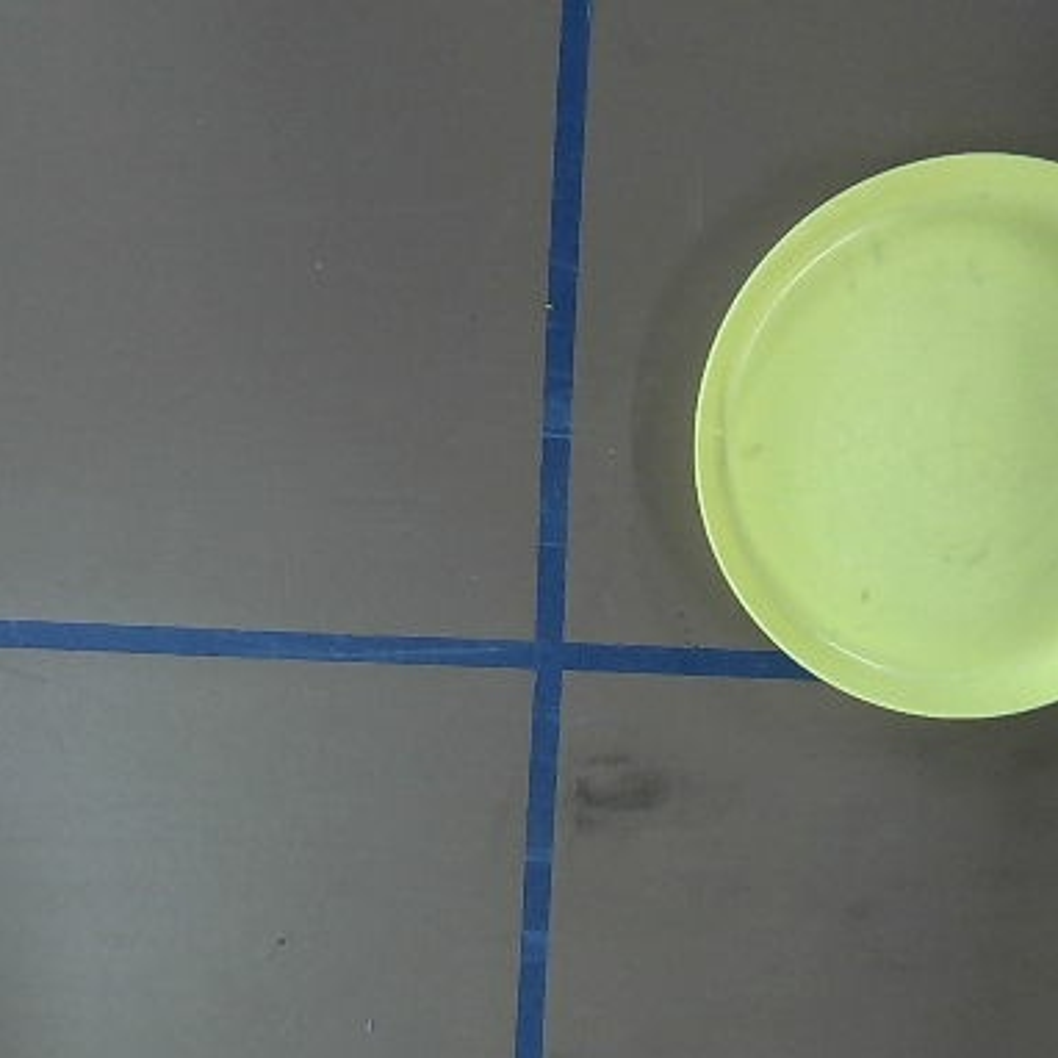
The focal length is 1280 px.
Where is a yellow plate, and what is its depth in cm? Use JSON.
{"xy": [976, 408], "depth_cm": 44.0}
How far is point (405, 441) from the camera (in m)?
0.45
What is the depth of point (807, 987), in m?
0.47
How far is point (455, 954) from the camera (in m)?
0.47
